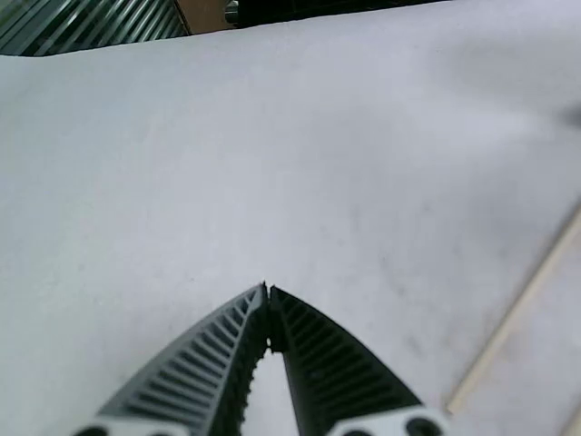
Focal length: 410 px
[INFO] depth at the single wooden stick at 517,310: 20.8 centimeters.
[INFO] sensor-to-surface at 402,241 distance: 25.0 centimeters.
[INFO] the surface at 435,391 distance from the single wooden stick at 517,310: 6.0 centimeters.
[INFO] foreground pick, the surface at 261,58 vs the surface at 4,73: The surface at 261,58.
[INFO] nearest to cam (the surface at 435,391|the surface at 14,348): The surface at 435,391.
[INFO] camera range to the surface at 177,139: 37.1 centimeters.
[INFO] camera depth of the surface at 379,377: 8.9 centimeters.
